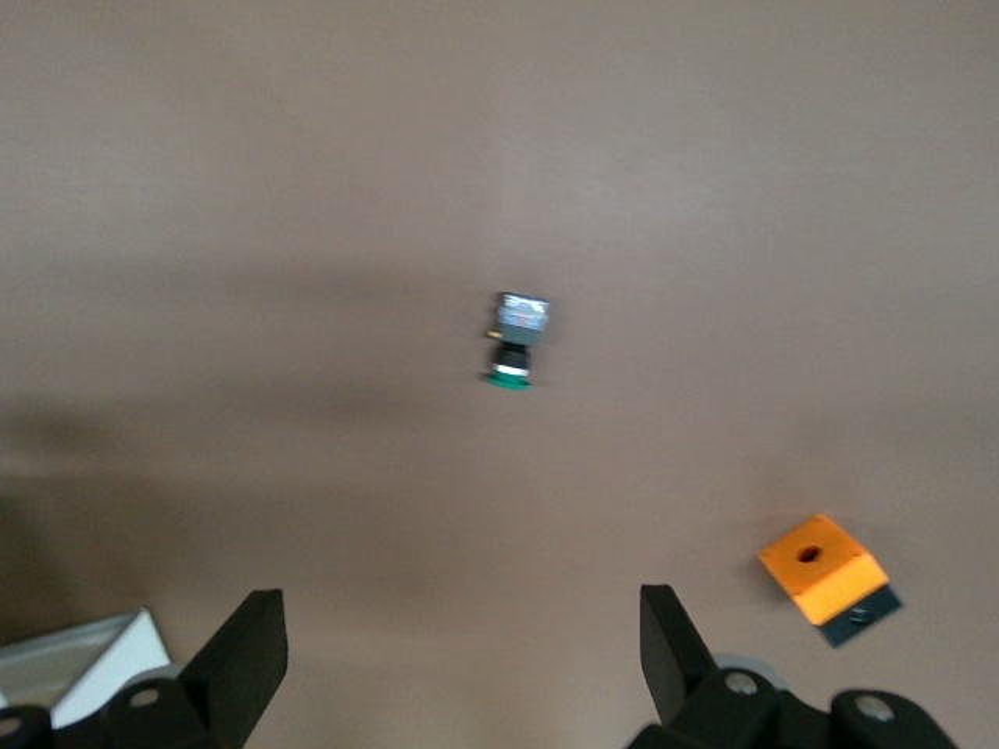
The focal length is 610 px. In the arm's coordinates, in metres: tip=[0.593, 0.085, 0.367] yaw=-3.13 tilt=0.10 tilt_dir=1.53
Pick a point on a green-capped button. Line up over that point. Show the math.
Green-capped button: at (515, 340)
Spot straight below the gripper: (488, 353)
Gap right in the picture ≈ 0.023 m
Gap up in the picture ≈ 0.015 m
Picture right, in the arm's axes = (cos(yaw), sin(yaw)) = (cos(-3.13), sin(-3.13)) = (-1.000, -0.012)
Picture up, in the arm's axes = (-sin(yaw), cos(yaw)) = (0.012, -1.000)
Move = gap right × picture right + gap up × picture up = 0.023 × (-1.000, -0.012) + 0.015 × (0.012, -1.000) = (-0.023, -0.015) m
Target = tip + move = (0.593, 0.085) + (-0.023, -0.015) = (0.570, 0.070) m
Length of the move = √((-0.023)² + (-0.015)²) = 0.027 m
Lined up before moving (within 0.02 m)? 0.027 ≥ 0.02, so no
